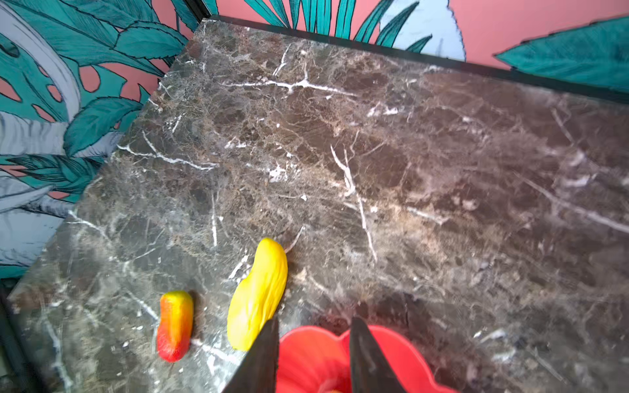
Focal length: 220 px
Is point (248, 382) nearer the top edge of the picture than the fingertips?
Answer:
No.
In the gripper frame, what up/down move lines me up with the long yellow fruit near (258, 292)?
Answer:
Down 4.9 in.
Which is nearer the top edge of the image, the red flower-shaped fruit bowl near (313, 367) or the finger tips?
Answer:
The finger tips.
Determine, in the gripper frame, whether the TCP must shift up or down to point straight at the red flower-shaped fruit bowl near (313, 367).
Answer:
Down.
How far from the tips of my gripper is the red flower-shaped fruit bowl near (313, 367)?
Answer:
About 7.8 in.
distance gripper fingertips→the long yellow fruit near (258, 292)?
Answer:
approx 7.5 in
